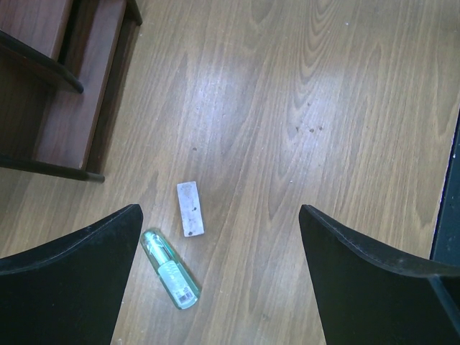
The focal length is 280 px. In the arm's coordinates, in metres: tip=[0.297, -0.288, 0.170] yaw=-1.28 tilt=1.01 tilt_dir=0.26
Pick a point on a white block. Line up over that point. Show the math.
White block: at (187, 190)
Where the gripper would land: (218, 212)
Offset right in the image ≈ -0.031 m
Offset up in the image ≈ 0.021 m
Image right, in the arm's axes = (cos(yaw), sin(yaw)) = (cos(-1.28), sin(-1.28)) = (0.287, -0.958)
Image up, in the arm's axes = (-sin(yaw), cos(yaw)) = (0.958, 0.287)
Move = offset right × image right + offset up × image up = -0.031 × (0.287, -0.958) + 0.021 × (0.958, 0.287) = (0.011, 0.036) m
New position = tip + move = (0.297, -0.288) + (0.011, 0.036) = (0.308, -0.252) m
Length of the move = √(0.011² + 0.036²) = 0.038 m
Lined up already (within 0.02 m)? 0.038 ≥ 0.02, so no
